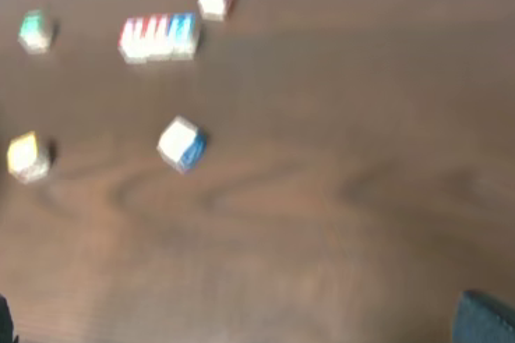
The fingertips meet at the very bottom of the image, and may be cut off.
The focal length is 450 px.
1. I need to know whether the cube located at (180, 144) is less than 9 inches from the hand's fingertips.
nope
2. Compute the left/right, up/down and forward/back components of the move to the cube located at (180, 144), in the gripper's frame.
left by 1.8 inches, down by 4.0 inches, forward by 13.8 inches
